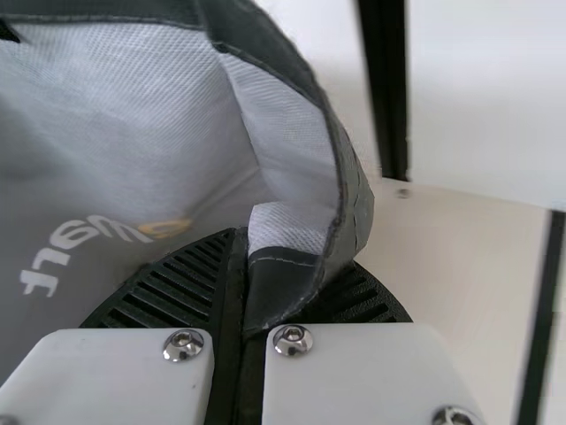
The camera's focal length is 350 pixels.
- Estimate the camera's range to pixel 508,219. Roughly is fine. Tell me briefly.
- The depth at pixel 508,219 is 40 cm.
- What depth does the camera see pixel 494,212 at? Roughly is fine. Tell me briefly.
- The distance between the lens and pixel 494,212 is 41 cm.
- Please report the distance between the lens and pixel 517,268. Roughly is fine. Answer in a sentence.
- From the viewpoint of this photo, pixel 517,268 is 37 cm away.
- Compute the depth of pixel 497,248 in camera coordinates. Roughly is fine. Tell me briefly.
- In camera coordinates, pixel 497,248 has a depth of 39 cm.
